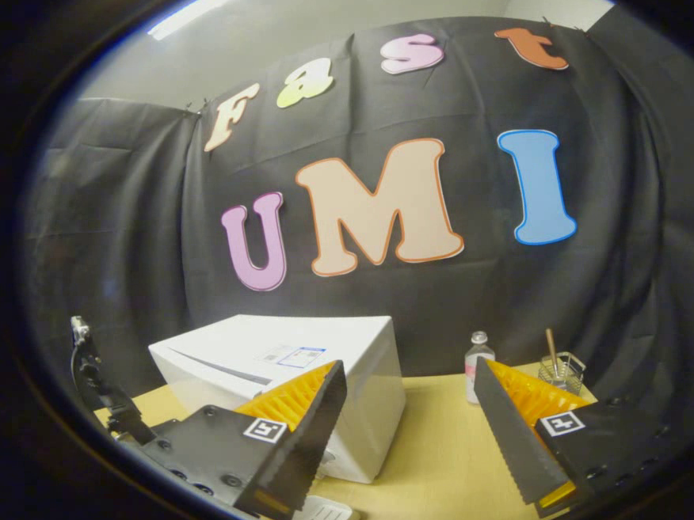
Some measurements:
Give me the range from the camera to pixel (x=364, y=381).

12.2 in

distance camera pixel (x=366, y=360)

12.9 in

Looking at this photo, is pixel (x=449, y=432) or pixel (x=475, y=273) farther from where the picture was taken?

Pixel (x=475, y=273)

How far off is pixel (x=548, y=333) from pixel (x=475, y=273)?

8.8 in

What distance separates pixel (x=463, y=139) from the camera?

18.6 in

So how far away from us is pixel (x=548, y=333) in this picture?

14.9 in

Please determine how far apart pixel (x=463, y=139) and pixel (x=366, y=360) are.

21.3 in

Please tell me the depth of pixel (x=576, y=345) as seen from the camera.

16.1 in

